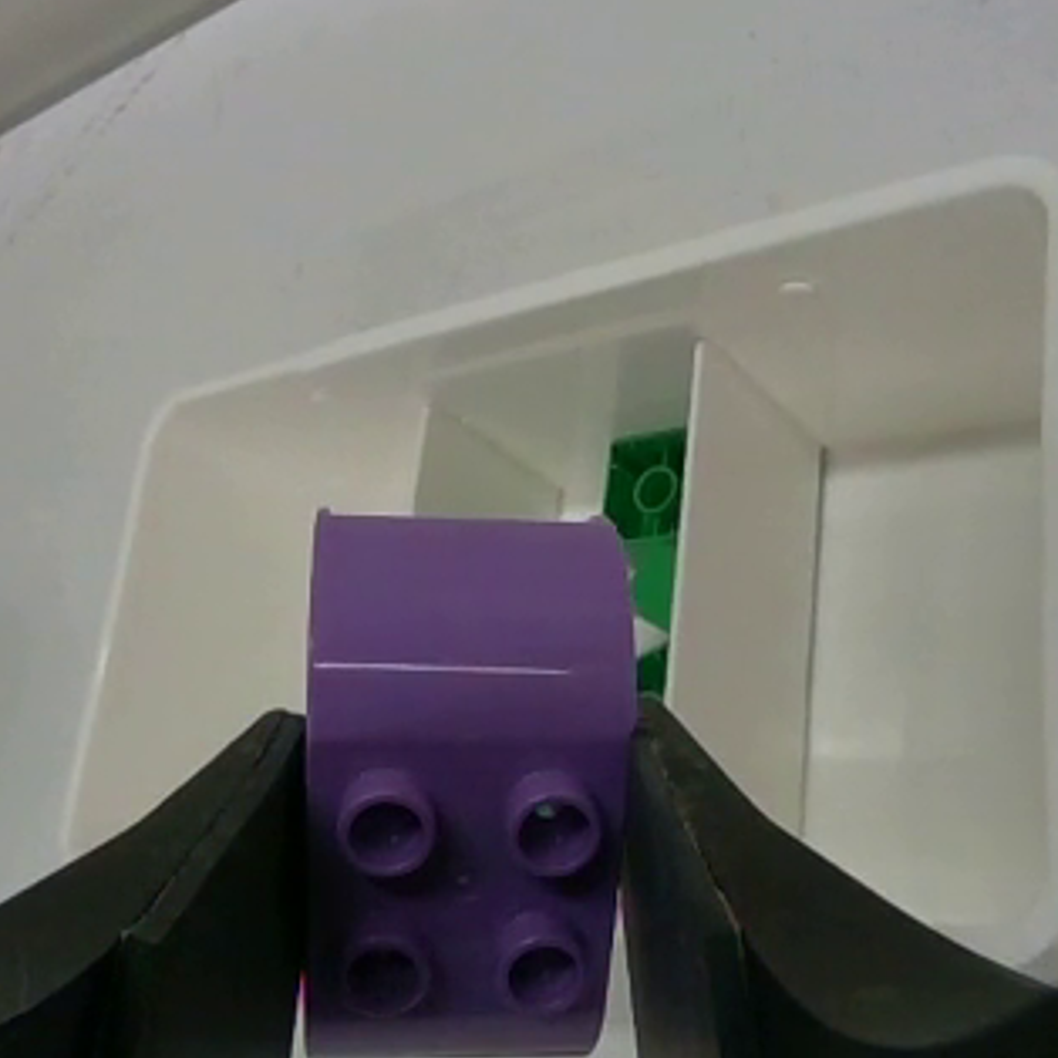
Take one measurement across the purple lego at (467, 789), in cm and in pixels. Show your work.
True size ≈ 5.5 cm
Edges: (461, 1056), (475, 520)
Size in the image = √((475 − 461)² + (1056 − 520)²) = 536 px
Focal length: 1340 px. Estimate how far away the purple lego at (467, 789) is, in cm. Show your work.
Depth = focal length × true size ÷ size in the image = 1340 × 5.5 ÷ 536 = 13.8 cm
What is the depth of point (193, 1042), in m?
0.089
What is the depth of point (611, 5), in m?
0.464
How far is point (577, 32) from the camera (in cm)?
47.2
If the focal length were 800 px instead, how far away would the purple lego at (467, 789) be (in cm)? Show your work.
Depth = focal length × true size ÷ size in the image = 800 × 5.5 ÷ 536 = 8.2 cm
